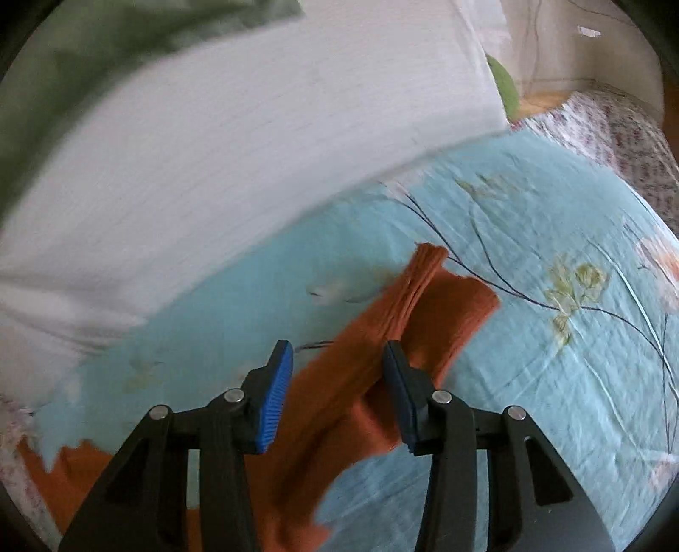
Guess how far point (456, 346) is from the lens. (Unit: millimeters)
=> approx. 115 mm
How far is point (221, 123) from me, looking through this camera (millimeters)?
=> approx. 205 mm
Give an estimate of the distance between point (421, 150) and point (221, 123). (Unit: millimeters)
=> approx. 211 mm
